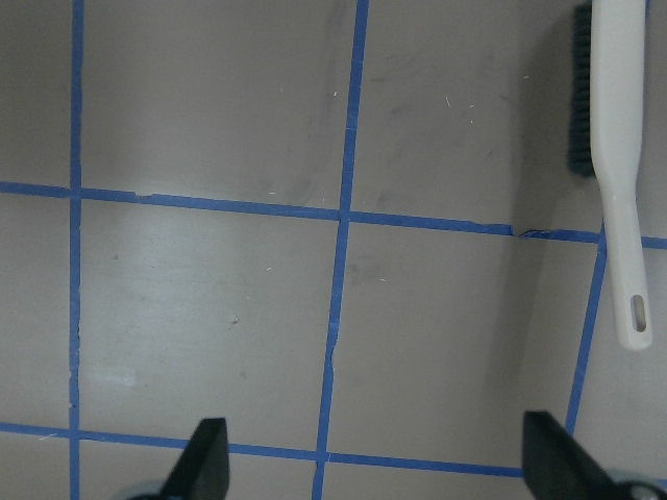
Q1. I want to know how far point column 93, row 40 is from the camera. (in centimetres) Answer in a sentence.
A1. The depth is 41.3cm.

Q2. How far into the scene is point column 236, row 407, counting from the camera? (in centimetres) Tell me briefly.
A2. Looks like 47.0cm.

Q3. Estimate depth: point column 99, row 217. (in centimetres) Answer in a sentence.
A3. It's 43.9cm away.

Q4. Find the depth of point column 405, row 374. (in centimetres) Answer in a sentence.
A4. That's 46.3cm.

Q5. How far does the camera sit from point column 237, row 186? (in centimetres) Answer in a sentence.
A5. Its depth is about 43.4cm.

